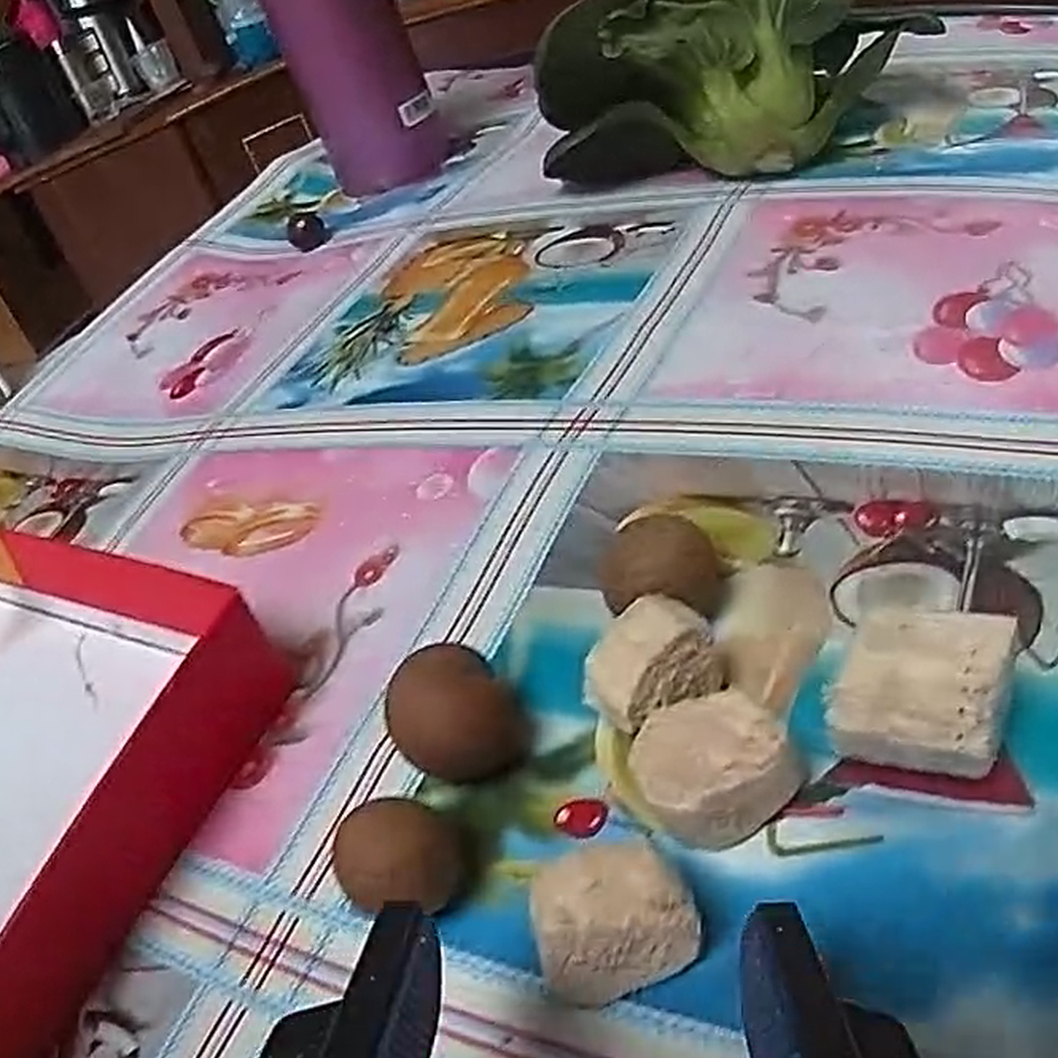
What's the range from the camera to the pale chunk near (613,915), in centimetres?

13.8 cm

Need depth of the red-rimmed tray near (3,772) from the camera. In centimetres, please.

21.6 cm

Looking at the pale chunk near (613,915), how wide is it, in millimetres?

24 mm

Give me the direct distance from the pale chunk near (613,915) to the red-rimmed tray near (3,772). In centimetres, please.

17.1 cm

